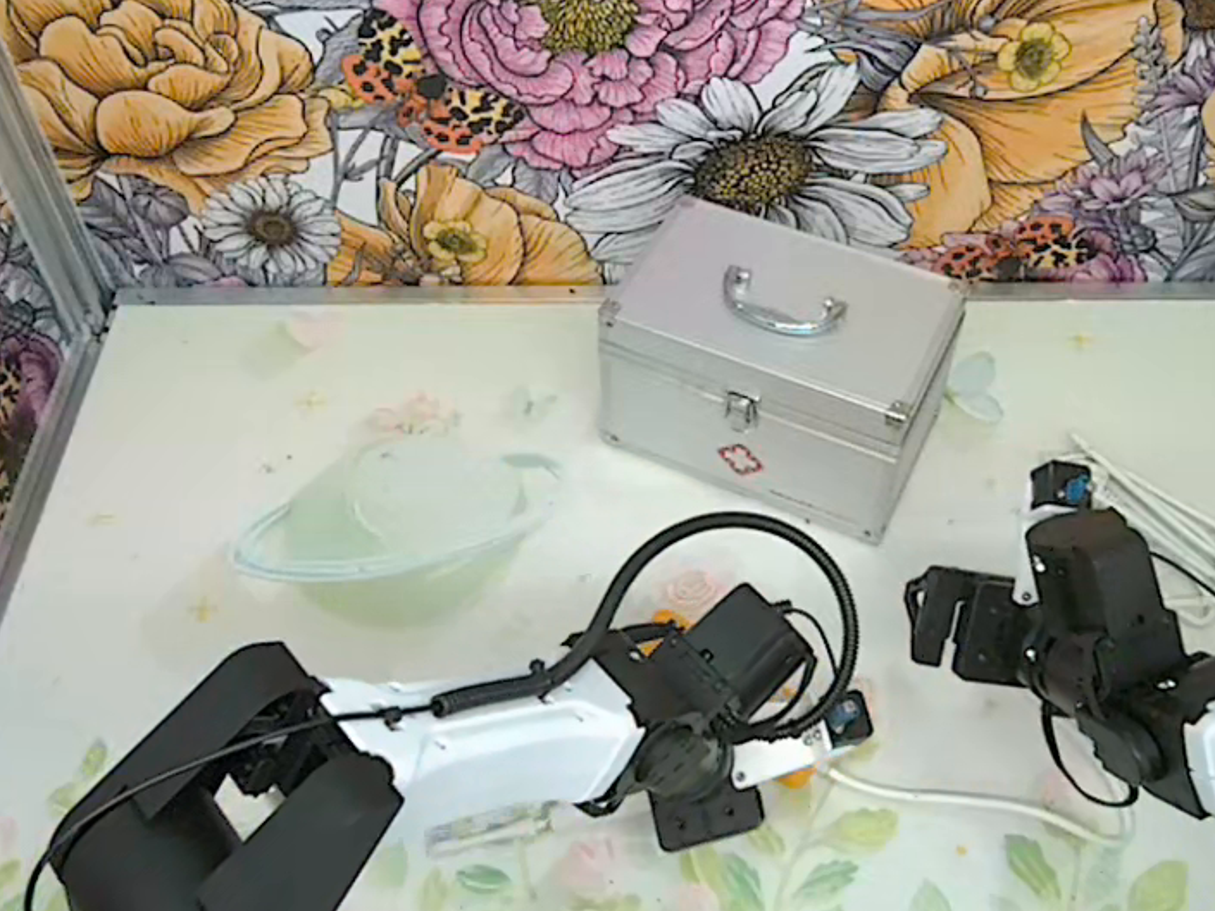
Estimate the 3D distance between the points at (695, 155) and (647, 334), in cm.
23.0
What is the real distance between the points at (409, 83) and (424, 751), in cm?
71.1
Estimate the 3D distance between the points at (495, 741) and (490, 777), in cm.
1.9
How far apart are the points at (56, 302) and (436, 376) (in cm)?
37.3
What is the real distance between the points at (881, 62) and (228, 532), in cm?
66.1
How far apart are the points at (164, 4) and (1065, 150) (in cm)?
76.6
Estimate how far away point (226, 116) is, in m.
1.125
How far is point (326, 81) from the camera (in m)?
1.097
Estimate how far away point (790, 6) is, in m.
1.044
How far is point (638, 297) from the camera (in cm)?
102.0
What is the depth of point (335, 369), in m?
1.202
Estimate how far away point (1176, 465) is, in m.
1.113
